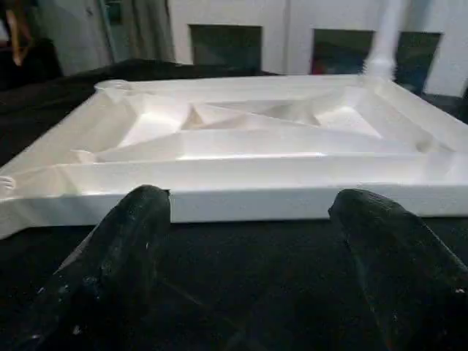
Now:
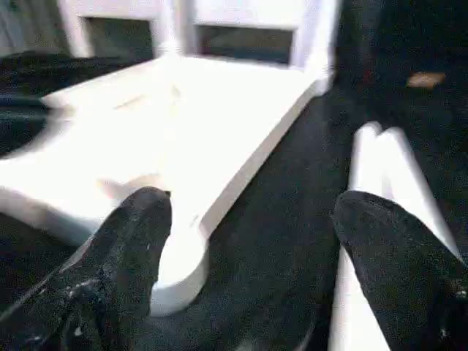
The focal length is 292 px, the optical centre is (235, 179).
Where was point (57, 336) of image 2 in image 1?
on the gripper
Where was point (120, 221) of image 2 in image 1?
on the gripper
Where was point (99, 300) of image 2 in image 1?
on the gripper
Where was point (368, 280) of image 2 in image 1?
on the gripper
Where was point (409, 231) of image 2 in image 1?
on the gripper
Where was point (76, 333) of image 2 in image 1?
on the gripper
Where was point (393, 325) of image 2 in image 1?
on the gripper
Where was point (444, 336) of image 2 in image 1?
on the gripper
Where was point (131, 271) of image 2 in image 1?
on the gripper
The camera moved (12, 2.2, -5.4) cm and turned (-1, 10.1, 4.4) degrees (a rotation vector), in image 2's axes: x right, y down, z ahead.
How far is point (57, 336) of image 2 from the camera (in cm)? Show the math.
Same point in image 1: it moves with the camera, so can't triangulate
Depth ≈ 4.9 cm
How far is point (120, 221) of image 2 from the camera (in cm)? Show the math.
Same point in image 1: it moves with the camera, so can't triangulate
Depth ≈ 7.5 cm
